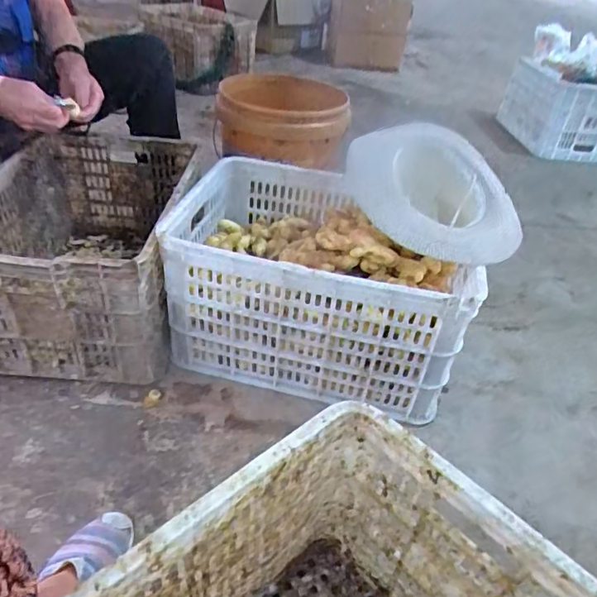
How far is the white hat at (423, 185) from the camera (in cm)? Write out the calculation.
Endpoints: (371, 132), (502, 261)
Actual span ≈ 33.3 cm
Span in the image = √((502 − 371)² + (261 − 132)²) = 184 px
Focal length ≈ 500 px
Distance from the camera = focal length × actual span ÷ span in the image = 500 × 33.3 ÷ 184 = 90.5 cm
